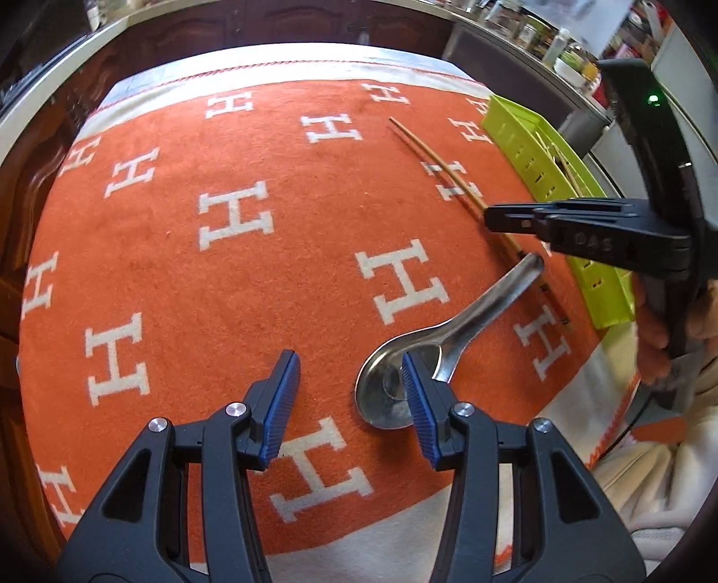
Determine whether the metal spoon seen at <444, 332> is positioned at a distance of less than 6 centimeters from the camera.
No.
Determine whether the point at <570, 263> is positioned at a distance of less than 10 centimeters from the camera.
No.
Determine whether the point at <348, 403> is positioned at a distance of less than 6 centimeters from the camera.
No.
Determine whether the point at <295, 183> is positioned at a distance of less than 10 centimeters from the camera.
No.
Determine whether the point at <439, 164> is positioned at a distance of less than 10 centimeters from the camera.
No.
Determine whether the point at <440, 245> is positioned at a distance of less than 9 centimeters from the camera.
No.
